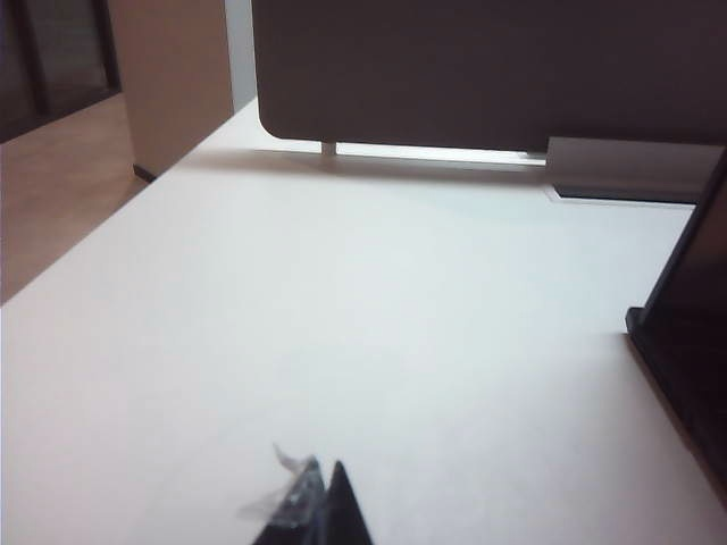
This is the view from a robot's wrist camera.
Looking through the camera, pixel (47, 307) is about 40.6 centimetres away.
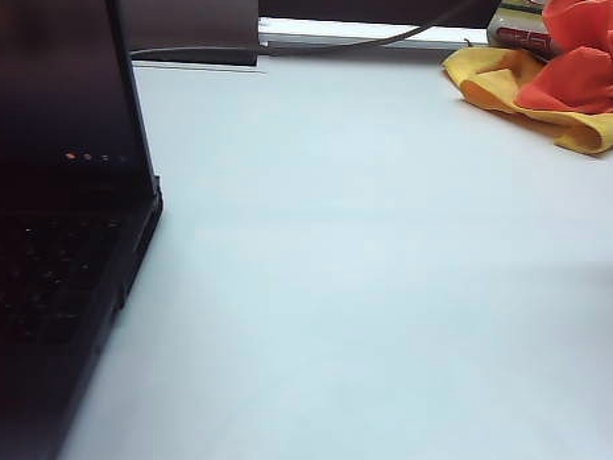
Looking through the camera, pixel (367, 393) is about 27.7 centimetres away.
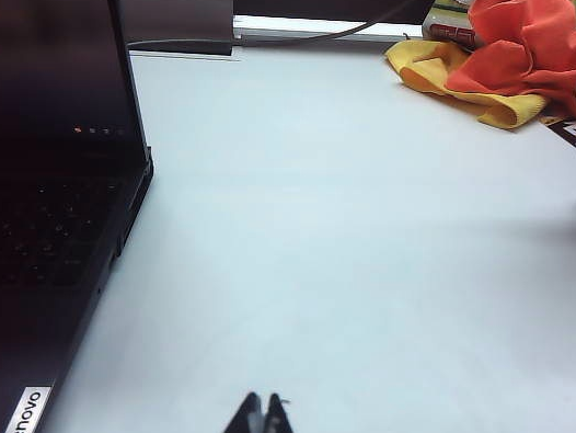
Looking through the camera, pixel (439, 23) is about 65.2 centimetres away.
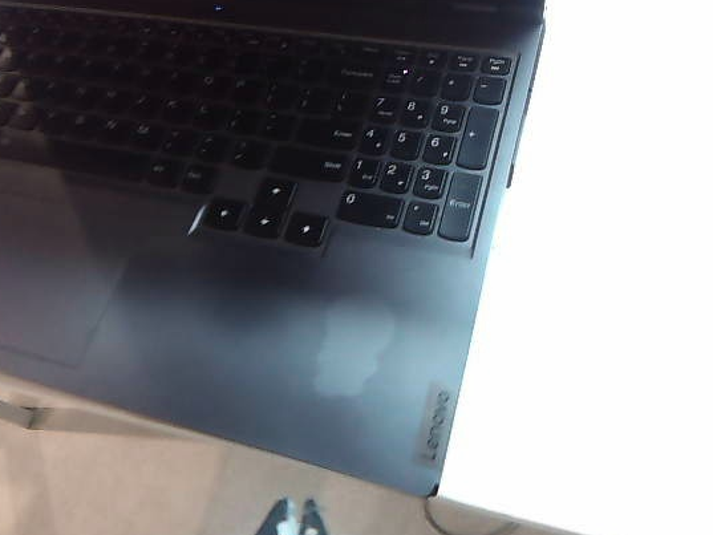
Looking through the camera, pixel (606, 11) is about 32.9 centimetres away.
